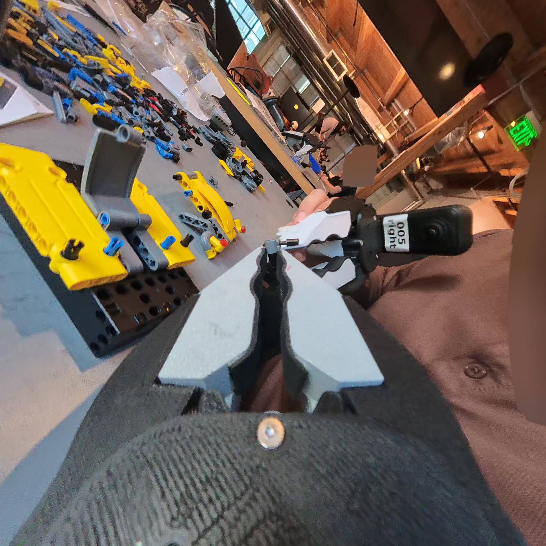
i need the depth for the spot at (x=268, y=144)
[cm]
Answer: 73.3 centimetres
Which has the larger distance to the camera, the spot at (x=102, y=270) or the spot at (x=386, y=33)?
Answer: the spot at (x=386, y=33)
What's the as-the-crow-flies distance from the spot at (x=272, y=166) to the spot at (x=402, y=42), in cm?
Answer: 400.0 centimetres
Find the distance between the spot at (x=268, y=144) and the spot at (x=524, y=68). [cm]
Answer: 402.0 centimetres
Of the spot at (x=402, y=42) and the spot at (x=272, y=166), which sits deeper in the scene?
Answer: the spot at (x=402, y=42)
Please estimate how far the spot at (x=427, y=340) lies from the spot at (x=102, y=270). [cm]
Answer: 25.6 centimetres
What's the depth of the spot at (x=524, y=68) in this frame, in cm?
Answer: 265.6 centimetres
